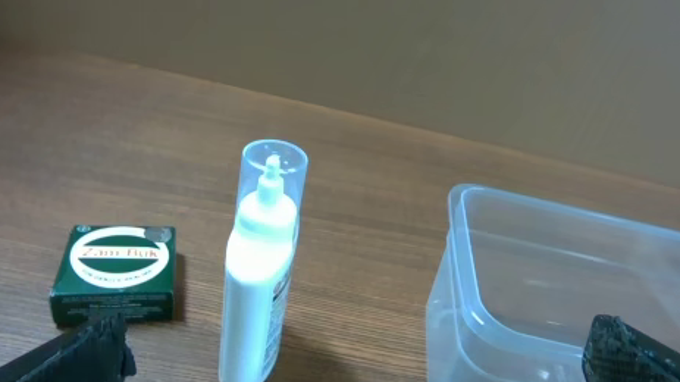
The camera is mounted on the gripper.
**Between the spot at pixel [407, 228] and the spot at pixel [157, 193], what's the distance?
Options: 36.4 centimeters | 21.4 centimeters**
21.4 centimeters

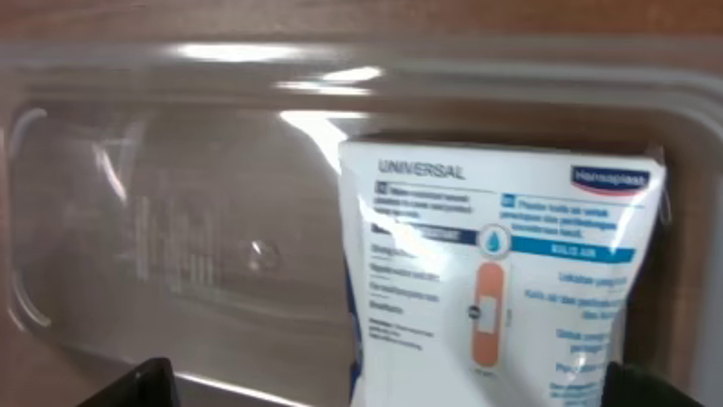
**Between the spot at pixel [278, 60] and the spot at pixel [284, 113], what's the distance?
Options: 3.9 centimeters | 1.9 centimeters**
1.9 centimeters

